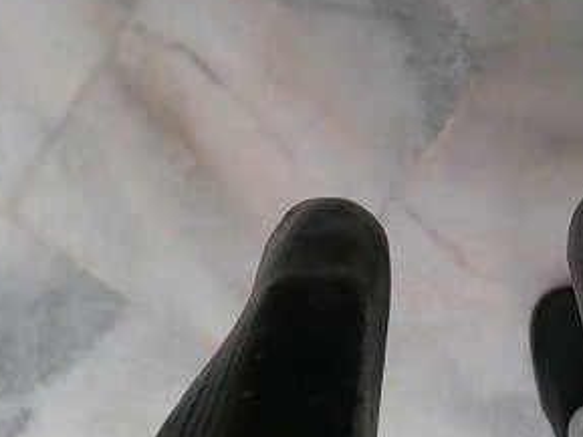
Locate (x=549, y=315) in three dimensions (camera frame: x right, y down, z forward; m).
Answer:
(0.198, 0.075, 0.622)

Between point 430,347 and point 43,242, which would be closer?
point 430,347

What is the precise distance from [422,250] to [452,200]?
0.155 ft

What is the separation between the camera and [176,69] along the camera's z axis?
717 millimetres

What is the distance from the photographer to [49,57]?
0.748 m

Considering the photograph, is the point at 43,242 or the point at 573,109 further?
the point at 43,242

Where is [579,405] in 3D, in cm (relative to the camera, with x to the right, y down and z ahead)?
(20.2, 13.3, 56.7)

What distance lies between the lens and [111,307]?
738mm

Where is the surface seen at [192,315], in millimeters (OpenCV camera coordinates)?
(-80, 81, 719)

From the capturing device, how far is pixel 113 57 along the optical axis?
0.732 meters

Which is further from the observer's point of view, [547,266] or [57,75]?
[57,75]

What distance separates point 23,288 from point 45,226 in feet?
0.188

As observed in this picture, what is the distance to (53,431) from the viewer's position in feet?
2.479

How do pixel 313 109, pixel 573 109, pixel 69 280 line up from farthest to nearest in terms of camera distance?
1. pixel 69 280
2. pixel 313 109
3. pixel 573 109

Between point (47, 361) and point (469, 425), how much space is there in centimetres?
36.2

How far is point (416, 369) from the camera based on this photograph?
668mm

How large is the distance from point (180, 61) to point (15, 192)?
184mm

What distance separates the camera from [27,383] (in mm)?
761

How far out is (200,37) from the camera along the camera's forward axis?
0.711 meters

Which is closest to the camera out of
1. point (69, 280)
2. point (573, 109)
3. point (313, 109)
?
point (573, 109)

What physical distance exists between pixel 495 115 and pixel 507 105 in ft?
0.041

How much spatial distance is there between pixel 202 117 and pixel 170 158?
1.72 inches

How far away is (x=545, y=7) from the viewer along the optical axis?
63.2 cm
